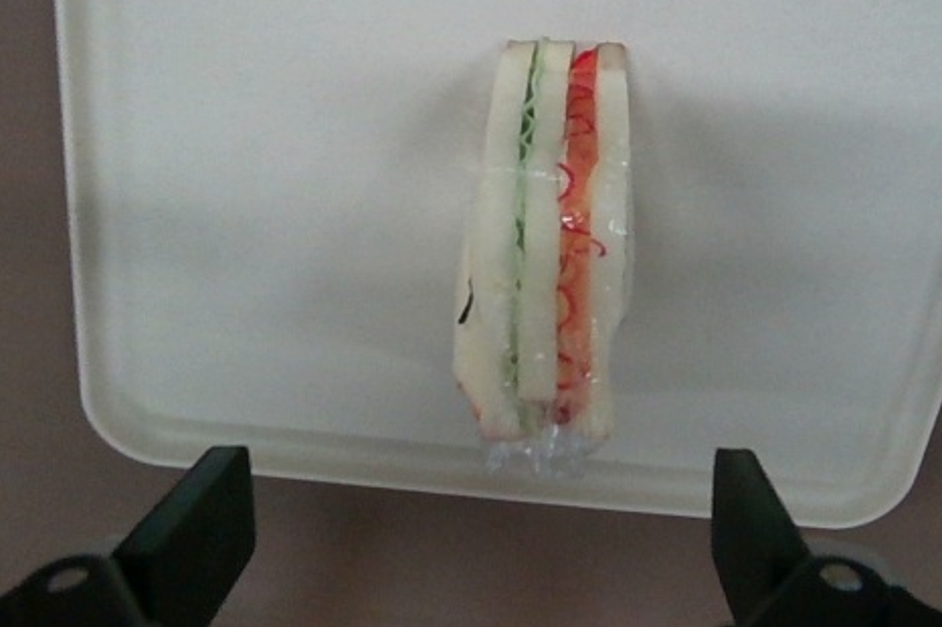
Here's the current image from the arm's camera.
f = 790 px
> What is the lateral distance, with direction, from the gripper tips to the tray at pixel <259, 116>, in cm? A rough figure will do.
10 cm to the left
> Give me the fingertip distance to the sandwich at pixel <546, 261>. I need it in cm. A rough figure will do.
About 9 cm
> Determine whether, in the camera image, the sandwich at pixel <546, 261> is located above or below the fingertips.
Above
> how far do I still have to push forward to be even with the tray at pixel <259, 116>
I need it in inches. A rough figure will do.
About 6 in
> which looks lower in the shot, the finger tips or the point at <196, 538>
The point at <196, 538>
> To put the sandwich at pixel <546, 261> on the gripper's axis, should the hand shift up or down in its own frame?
Up
